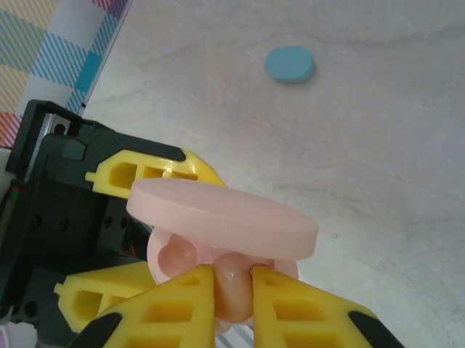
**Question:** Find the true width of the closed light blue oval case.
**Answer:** Roughly 1.7 inches.

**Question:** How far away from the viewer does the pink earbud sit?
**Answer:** Roughly 3.3 inches.

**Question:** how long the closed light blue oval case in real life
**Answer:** Roughly 2.4 inches.

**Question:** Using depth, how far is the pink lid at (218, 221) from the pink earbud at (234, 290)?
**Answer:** Roughly 1.0 inches.

